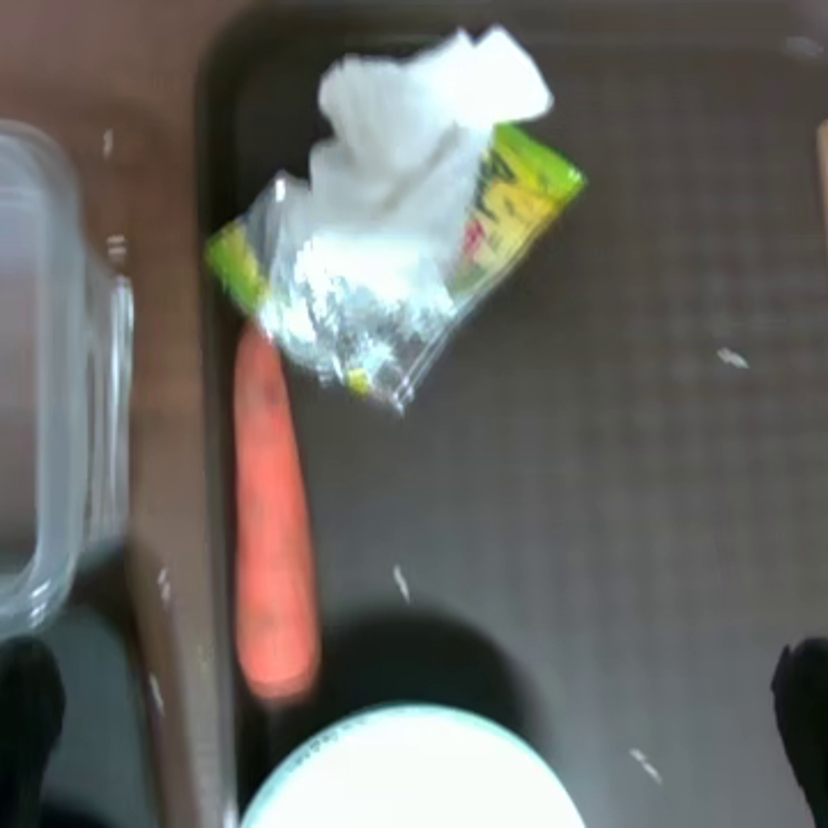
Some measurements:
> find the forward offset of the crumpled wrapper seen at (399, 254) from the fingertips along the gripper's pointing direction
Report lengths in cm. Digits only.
20.7
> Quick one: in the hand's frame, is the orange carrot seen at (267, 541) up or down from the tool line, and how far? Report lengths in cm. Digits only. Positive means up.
-8.5
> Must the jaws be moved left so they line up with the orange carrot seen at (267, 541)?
Yes.
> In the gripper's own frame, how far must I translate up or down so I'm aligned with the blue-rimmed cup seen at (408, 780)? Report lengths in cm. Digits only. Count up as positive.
-15.2
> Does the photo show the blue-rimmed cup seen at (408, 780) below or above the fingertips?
Below.
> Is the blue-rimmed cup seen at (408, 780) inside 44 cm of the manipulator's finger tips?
Yes.
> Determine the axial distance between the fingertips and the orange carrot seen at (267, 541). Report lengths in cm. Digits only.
14.8
